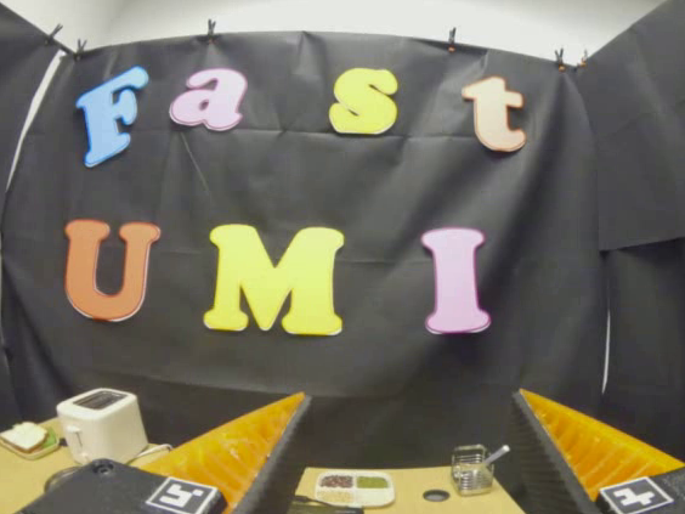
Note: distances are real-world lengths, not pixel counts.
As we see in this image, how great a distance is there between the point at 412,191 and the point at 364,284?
313 millimetres

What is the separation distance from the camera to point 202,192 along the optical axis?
1.03m

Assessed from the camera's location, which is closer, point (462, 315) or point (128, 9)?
point (462, 315)

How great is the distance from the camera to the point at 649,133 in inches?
29.19

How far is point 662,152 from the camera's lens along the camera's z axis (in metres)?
0.70

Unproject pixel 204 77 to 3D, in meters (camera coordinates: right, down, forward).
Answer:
(-0.452, -0.621, 1.054)

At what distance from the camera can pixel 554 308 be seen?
0.96 metres

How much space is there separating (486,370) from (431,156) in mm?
684

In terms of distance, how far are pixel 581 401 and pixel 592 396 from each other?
39mm

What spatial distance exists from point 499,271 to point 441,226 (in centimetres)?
21.0

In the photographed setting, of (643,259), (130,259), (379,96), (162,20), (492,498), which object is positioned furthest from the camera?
(162,20)

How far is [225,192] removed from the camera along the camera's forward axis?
3.405 ft

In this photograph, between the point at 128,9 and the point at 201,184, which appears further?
the point at 128,9

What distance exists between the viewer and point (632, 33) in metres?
0.73

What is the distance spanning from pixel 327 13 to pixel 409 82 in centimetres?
46.2

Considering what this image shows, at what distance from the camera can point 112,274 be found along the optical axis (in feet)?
3.17

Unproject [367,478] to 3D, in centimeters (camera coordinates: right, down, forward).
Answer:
(3.3, 53.7, 71.9)

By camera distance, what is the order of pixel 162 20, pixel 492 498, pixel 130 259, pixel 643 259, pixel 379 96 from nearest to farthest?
pixel 492 498
pixel 643 259
pixel 130 259
pixel 379 96
pixel 162 20

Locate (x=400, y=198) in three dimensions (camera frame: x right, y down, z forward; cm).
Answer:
(15.3, -17.8, 104.1)

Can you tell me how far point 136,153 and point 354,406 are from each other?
3.285ft

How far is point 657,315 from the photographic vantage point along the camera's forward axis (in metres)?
0.72

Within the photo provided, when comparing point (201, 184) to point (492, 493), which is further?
point (201, 184)

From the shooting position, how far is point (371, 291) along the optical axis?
100.7 cm
